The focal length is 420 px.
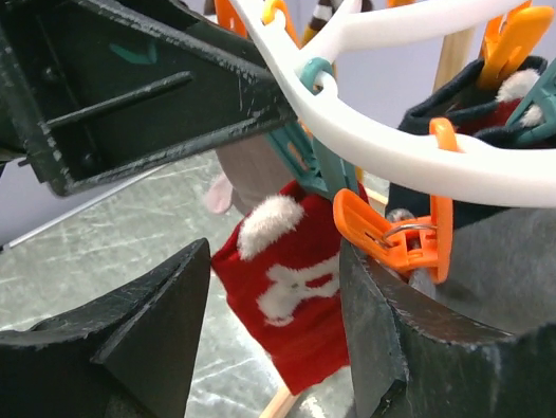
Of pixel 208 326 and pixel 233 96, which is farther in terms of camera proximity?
pixel 208 326

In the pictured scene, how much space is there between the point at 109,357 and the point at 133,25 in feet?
0.335

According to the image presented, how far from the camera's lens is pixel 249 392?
0.510 meters

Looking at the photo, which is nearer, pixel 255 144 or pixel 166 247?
pixel 255 144

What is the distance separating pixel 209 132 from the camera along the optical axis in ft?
0.454

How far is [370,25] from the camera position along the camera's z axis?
0.126 metres

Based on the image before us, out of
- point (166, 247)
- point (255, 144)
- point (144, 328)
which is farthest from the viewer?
point (166, 247)

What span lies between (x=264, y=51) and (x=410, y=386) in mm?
107

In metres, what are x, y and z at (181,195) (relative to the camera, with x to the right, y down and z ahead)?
(-0.164, -0.024, 0.710)

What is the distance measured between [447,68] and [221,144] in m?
0.345

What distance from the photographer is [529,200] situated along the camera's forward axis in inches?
3.71

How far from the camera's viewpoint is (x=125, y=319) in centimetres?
8.0

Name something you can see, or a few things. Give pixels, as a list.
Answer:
- orange clip (397, 237)
- teal clip (313, 162)

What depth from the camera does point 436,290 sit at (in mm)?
151

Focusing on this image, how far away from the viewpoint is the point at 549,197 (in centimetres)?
9.3

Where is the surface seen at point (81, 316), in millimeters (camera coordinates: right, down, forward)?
(-38, 21, 82)

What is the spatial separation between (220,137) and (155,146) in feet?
0.080

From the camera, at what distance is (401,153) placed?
10.3cm
